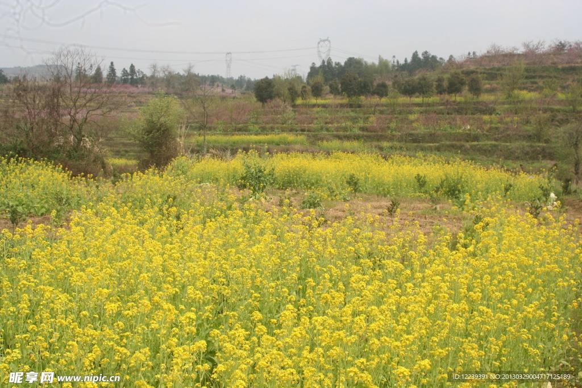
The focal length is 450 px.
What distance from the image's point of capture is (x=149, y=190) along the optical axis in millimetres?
9664

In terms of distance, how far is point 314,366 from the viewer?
3.29 meters

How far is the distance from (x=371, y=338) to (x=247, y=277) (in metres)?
1.47

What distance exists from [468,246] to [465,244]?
0.41 feet

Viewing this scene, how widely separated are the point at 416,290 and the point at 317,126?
98.5ft

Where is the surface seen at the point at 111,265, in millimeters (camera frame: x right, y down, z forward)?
(-1852, 740, 4637)

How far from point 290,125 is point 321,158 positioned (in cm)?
1801

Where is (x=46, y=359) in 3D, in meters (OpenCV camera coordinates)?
(-1.75, 1.18, 3.20)

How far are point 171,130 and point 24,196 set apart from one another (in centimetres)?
1029

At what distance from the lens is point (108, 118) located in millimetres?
24453

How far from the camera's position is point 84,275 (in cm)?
388

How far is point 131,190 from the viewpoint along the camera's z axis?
9695mm

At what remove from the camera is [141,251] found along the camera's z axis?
4.75 metres

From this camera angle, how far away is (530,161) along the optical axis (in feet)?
79.0

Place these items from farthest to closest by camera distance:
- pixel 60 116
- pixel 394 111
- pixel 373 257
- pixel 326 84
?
pixel 326 84
pixel 394 111
pixel 60 116
pixel 373 257

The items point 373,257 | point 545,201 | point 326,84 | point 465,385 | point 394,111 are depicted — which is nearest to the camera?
point 465,385

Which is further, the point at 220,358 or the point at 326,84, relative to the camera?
the point at 326,84

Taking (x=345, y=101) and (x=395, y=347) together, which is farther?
(x=345, y=101)

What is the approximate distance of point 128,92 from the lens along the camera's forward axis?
4769 cm

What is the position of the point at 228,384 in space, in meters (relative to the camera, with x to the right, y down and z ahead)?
(-0.41, 1.25, 2.95)

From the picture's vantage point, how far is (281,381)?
2.92 metres

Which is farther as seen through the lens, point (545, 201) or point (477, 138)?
point (477, 138)

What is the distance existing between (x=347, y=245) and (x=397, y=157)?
1293cm
